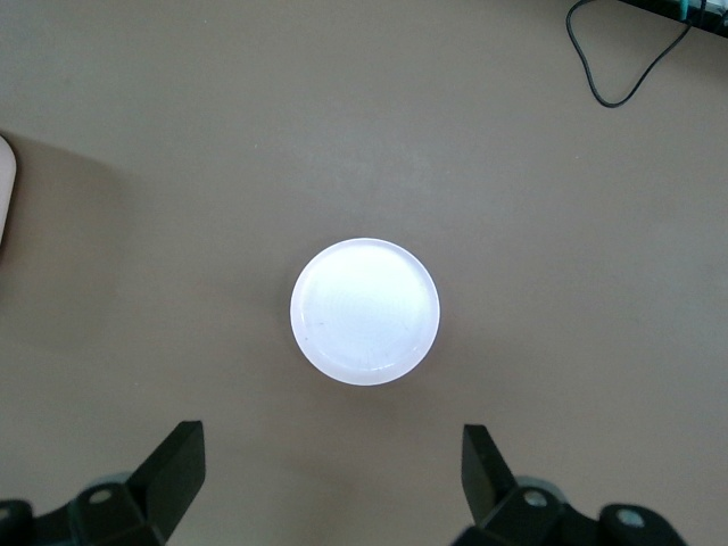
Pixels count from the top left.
Camera-to-point <284, 104> range, in cm?
Answer: 54.3 cm
I'd like the distance from the camera to point <243, 402>. Report lengths in cm.
Answer: 58.1 cm
What's the 3D distance point <190, 33> to point <265, 238>, in cm?
Answer: 26.7 cm
camera to point <190, 33> distance pls
Report lengths in cm.
Answer: 53.7 cm
Give me the depth of point <544, 113>. Report lengths in cm.
Answer: 53.7 cm
